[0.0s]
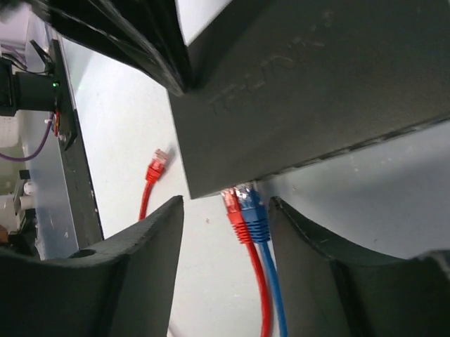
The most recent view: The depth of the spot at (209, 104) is 17.3 centimeters.
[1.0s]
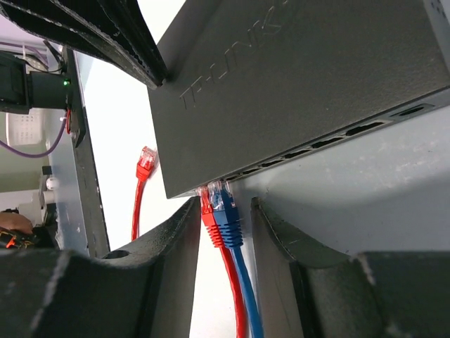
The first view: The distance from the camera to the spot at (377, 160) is 12.6 centimeters.
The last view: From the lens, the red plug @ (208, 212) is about 16.0 centimeters away.
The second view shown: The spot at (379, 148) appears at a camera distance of 10.1 centimeters.
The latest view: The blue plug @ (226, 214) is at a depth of 15.2 centimeters.
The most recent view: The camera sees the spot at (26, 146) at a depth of 88.7 centimeters.
